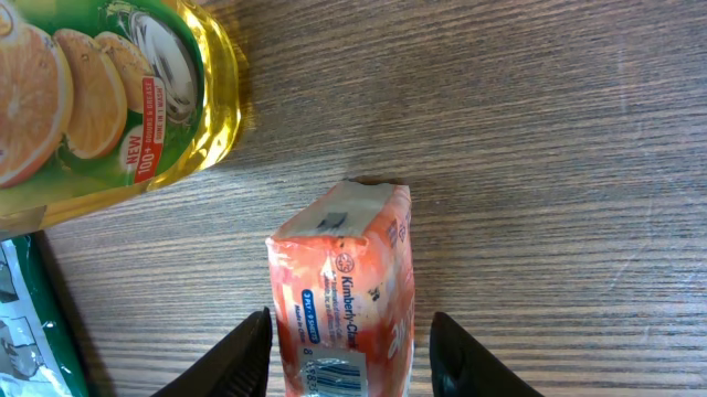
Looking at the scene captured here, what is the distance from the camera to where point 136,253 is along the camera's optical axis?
0.535 ft

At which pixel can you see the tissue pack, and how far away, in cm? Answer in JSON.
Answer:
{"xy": [344, 288], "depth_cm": 7.3}

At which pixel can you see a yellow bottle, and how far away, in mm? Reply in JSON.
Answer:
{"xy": [111, 99], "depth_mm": 79}

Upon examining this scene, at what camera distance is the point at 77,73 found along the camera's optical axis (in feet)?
0.24

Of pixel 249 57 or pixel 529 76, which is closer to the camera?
pixel 529 76

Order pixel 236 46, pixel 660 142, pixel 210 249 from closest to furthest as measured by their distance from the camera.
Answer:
pixel 660 142 → pixel 236 46 → pixel 210 249

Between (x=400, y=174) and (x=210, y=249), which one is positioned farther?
(x=210, y=249)

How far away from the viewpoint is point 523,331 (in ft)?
0.40

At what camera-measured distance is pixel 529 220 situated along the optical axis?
11.3 cm

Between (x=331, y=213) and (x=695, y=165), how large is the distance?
0.329ft

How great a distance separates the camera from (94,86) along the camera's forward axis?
0.247 ft

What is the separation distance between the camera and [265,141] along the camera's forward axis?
131 mm

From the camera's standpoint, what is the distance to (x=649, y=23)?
9.2 cm

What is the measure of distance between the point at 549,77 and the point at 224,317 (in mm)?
154

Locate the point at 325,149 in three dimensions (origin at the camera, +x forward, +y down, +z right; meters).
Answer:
(0.125, -0.017, -0.009)

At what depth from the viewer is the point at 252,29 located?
12.1cm

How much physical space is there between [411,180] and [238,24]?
0.260ft

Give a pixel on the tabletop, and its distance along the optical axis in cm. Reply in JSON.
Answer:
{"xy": [552, 131], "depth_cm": 10.4}

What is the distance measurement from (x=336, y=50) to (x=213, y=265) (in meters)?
0.10

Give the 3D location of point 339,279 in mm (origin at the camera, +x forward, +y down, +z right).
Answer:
(72, 17, -2)
